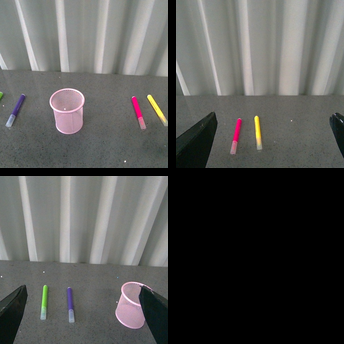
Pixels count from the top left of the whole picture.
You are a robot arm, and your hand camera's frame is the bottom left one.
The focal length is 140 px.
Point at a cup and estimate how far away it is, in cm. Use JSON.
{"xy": [129, 306], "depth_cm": 34.4}
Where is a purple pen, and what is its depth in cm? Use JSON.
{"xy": [70, 304], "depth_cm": 43.7}
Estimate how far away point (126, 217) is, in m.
0.580
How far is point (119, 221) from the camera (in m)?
0.585
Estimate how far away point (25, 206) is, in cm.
51.9
